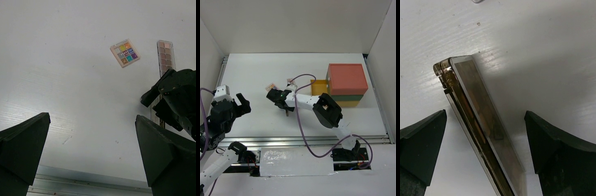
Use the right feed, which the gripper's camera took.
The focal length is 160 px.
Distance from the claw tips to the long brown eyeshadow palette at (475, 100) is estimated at 1.6 inches.
